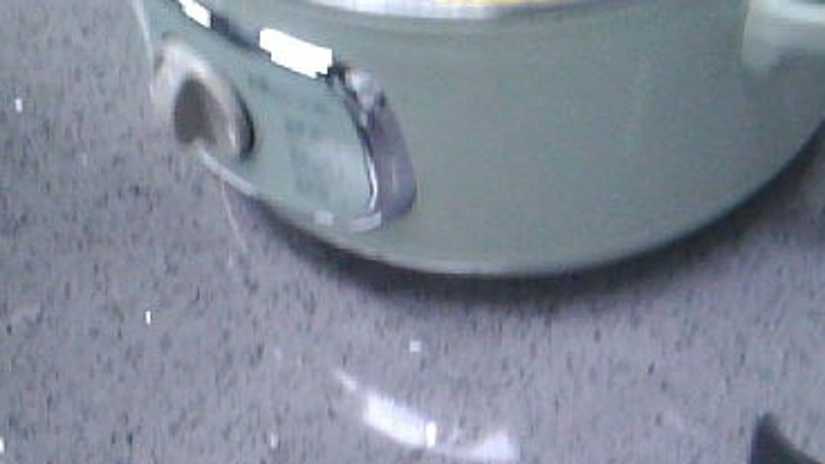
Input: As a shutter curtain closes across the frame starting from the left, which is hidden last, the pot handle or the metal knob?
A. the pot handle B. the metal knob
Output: A. the pot handle
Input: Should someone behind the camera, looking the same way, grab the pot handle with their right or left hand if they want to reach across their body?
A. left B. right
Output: A. left
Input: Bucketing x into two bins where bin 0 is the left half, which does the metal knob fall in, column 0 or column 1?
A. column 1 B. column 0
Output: B. column 0
